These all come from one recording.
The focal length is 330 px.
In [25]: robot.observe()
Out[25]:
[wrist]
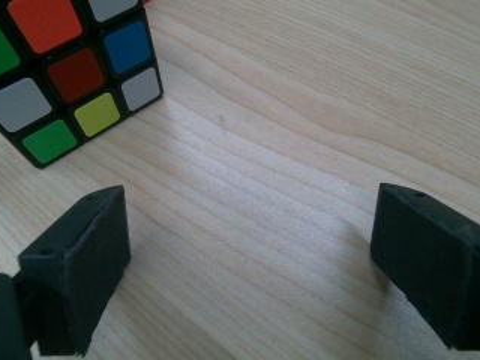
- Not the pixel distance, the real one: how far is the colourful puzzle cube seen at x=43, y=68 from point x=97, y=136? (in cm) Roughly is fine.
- I'd say 3 cm.
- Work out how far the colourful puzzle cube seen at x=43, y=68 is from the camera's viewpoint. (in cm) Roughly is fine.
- 9 cm from the camera.
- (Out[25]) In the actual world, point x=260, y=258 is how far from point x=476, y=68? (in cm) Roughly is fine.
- Roughly 13 cm in a straight line.
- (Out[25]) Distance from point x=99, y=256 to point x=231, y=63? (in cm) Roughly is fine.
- It's about 11 cm.
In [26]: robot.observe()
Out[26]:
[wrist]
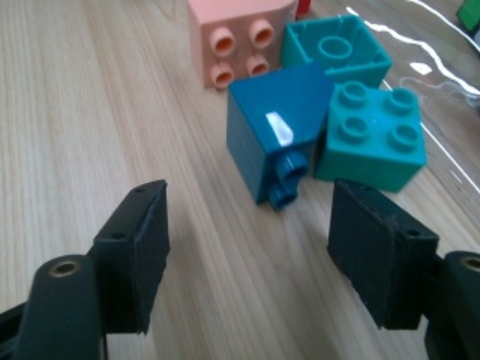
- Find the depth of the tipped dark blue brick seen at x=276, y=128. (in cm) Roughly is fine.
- Roughly 9 cm.
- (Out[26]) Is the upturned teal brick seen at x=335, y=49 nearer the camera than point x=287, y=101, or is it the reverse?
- Point x=287, y=101, by the look of it.
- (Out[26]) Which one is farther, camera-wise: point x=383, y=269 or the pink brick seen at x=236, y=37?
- The pink brick seen at x=236, y=37, by depth.
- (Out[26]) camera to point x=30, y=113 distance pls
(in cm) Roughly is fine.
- About 13 cm from the camera.
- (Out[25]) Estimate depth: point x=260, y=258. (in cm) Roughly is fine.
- 10 cm or so.
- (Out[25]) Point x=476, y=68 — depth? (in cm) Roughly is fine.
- Around 15 cm.
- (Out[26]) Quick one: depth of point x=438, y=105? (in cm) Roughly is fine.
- Its depth is about 14 cm.
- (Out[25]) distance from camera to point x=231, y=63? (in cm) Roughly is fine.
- Roughly 14 cm.
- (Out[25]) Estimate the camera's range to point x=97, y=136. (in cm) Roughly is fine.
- About 12 cm from the camera.
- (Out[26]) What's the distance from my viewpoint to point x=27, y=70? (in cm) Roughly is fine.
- Roughly 15 cm from the viewpoint.
